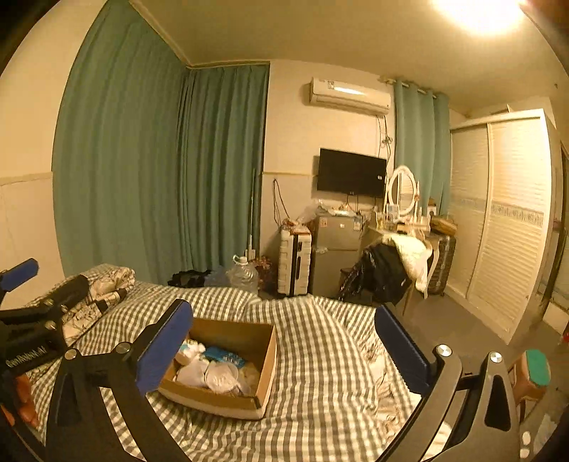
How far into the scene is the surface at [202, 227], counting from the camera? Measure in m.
Somewhere near 2.32 m.
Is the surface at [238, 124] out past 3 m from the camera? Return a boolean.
false
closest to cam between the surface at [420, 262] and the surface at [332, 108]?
The surface at [420, 262] is the nearer one.
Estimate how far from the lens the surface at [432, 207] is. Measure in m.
2.16 m from the camera.
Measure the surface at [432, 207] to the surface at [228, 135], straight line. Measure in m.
I get 2.46 m.
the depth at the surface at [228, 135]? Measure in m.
Approximately 2.09 m.
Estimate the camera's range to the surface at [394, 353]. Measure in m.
Close to 0.08 m.
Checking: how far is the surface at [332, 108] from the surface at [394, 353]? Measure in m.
About 2.48 m, straight-line.
